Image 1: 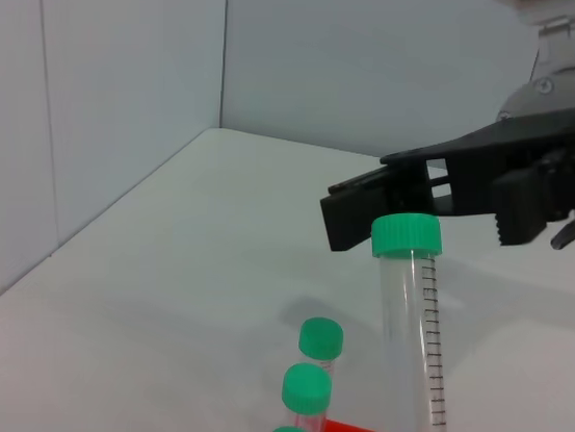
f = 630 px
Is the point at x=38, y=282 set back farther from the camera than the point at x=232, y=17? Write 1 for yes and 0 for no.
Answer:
0
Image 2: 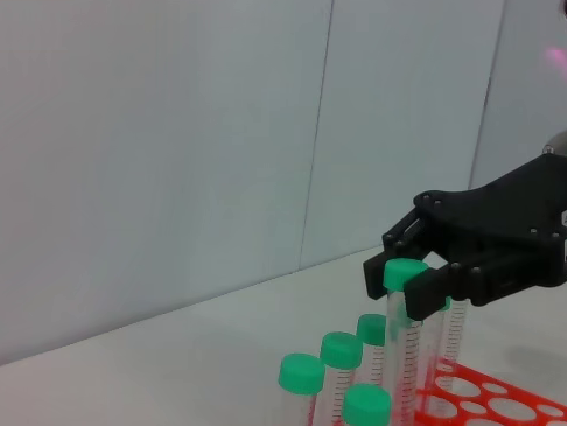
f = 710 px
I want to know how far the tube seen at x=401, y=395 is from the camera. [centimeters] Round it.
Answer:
It's about 35 cm away.
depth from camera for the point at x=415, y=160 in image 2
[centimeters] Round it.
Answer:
91 cm or so.
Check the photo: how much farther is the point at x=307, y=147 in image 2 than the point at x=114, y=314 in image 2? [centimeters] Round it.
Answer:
The point at x=307, y=147 in image 2 is farther by 13 cm.
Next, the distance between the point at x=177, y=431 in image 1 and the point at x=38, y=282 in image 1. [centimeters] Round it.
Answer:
Close to 19 cm.
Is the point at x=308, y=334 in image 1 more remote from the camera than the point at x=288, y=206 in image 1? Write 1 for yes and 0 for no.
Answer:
0
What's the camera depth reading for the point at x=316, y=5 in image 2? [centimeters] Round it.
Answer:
The depth is 69 cm.
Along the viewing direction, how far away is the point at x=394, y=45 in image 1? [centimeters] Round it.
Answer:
Depth: 77 cm.
